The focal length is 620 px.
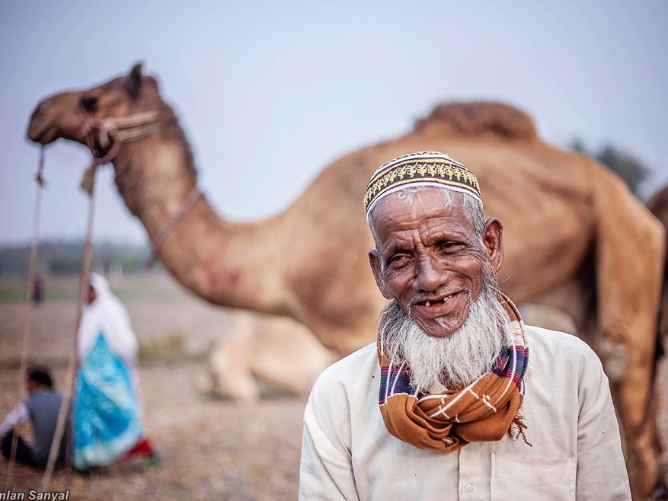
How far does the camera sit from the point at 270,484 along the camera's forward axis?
16.1ft

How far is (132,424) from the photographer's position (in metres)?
5.76

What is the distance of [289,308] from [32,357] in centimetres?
777

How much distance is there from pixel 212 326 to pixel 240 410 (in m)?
7.43

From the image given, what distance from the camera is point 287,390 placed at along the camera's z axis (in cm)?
936

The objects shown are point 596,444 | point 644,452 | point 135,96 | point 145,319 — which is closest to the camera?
point 596,444

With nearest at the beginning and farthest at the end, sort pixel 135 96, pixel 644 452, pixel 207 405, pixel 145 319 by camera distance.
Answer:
pixel 644 452 < pixel 135 96 < pixel 207 405 < pixel 145 319

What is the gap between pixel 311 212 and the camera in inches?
172

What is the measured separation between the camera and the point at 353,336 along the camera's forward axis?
4089 mm

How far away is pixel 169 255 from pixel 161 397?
5.62m

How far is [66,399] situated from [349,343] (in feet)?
6.03

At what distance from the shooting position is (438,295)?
1657 mm

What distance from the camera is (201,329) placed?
1501 centimetres

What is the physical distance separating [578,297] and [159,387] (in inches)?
297

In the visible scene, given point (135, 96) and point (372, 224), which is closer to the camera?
point (372, 224)

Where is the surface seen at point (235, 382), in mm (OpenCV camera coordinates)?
(-1414, 1905, 9056)

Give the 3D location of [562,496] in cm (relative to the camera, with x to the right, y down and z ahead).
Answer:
(59, 63, 159)

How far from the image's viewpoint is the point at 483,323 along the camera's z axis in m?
1.69

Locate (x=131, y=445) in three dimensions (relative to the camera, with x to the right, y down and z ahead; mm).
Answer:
(-1820, 1757, 5675)

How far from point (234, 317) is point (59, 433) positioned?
6.90 meters

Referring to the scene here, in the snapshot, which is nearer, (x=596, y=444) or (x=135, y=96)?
(x=596, y=444)

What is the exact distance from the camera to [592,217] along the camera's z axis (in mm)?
4239

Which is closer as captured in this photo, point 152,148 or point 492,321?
point 492,321
